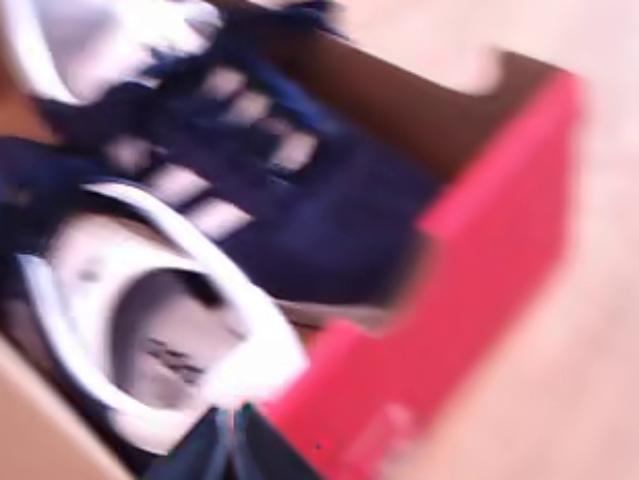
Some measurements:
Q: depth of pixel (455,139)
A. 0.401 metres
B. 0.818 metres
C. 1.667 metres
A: A
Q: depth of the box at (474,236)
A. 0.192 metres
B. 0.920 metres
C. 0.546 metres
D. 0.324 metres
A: D
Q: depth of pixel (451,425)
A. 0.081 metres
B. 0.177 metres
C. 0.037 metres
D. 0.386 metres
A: D
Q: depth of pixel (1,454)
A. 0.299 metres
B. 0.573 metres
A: A
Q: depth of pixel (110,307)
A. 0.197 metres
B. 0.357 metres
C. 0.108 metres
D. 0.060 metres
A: B
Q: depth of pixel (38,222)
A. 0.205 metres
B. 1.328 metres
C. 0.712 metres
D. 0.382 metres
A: D
